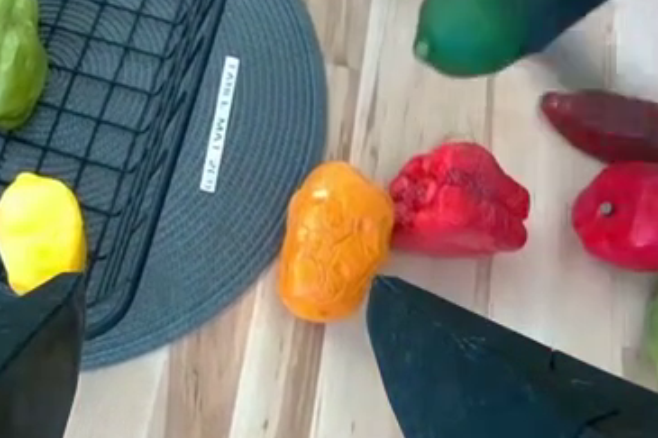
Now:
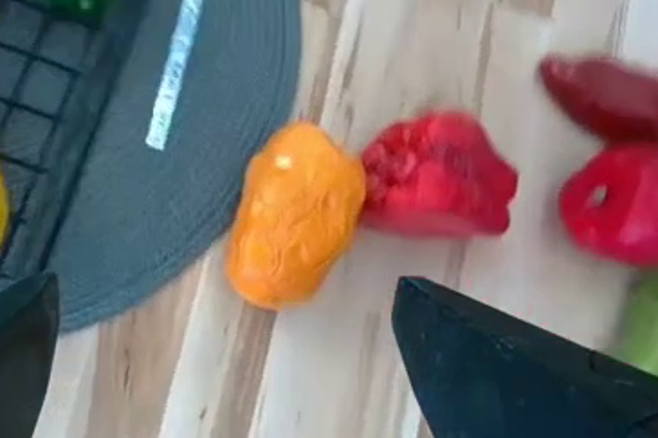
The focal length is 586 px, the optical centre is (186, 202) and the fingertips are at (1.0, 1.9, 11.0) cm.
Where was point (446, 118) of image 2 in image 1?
[458, 148]
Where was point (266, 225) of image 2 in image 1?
[310, 247]
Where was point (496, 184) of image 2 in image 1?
[510, 204]
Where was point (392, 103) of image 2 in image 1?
[411, 141]
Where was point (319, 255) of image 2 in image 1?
[359, 271]
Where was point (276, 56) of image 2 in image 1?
[306, 108]
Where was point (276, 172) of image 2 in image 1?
[315, 201]
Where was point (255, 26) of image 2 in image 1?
[285, 84]
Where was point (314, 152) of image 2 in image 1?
[346, 183]
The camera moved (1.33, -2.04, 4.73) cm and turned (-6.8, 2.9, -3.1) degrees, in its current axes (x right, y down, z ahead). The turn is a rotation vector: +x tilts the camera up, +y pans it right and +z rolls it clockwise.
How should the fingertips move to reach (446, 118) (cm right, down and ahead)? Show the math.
Match in image 1: (458, 148)
Lens distortion: small
Corrected for the turn = (458, 148) rotated by (6.8, -2.9, 3.1) degrees = (431, 93)
Shift in y = 93 − 118 = -25 px
Pixels from centre = 93 − 202 = -109 px
Depth = (focal length × move down − pixels from centre × move ahead) ÷ shift = (586 × (-2.04) − (-109) × 4.73) ÷ (-25) = (-1195.44 − (-515.57)) ÷ (-25) = -679.87 ÷ (-25) = 27.2 cm
Right of the camera ≈ 12.2 cm
Down from the camera ≈ -4.0 cm
From the fingertips = (right, down, depth) − fingertips = (12.2, -4.0, 27.2) − (1.0, 1.9, 11.0) = (11.2, -5.9, 16.2) cm
Would closing now pinch that exact spot? no
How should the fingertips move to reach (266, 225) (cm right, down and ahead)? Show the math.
Match in image 1: (310, 247)
Lens distortion: small
Corrected for the turn = (310, 247) rotated by (6.8, -2.9, 3.1) degrees = (278, 183)
Shift in y = 183 − 225 = -42 px
Pixels from centre = 183 − 202 = -19 px
Depth = (focal length × move down − pixels from centre × move ahead) ÷ shift = (586 × (-2.04) − (-19) × 4.73) ÷ (-42) = (-1195.44 − (-89.87)) ÷ (-42) = -1105.57 ÷ (-42) = 26.3 cm
Right of the camera = (x − centre x) × depth ÷ focal length = (266 − 186) × 26.3 ÷ 586 = 3.6 cm
Down from the camera = (y − centre y) × depth ÷ focal length = (225 − 202) × 26.3 ÷ 586 = 1.0 cm
From the fingertips = (right, down, depth) − fingertips = (3.6, 1.0, 26.3) − (1.0, 1.9, 11.0) = (2.6, -0.9, 15.3) cm
Would closing now pinch that exact spot? no
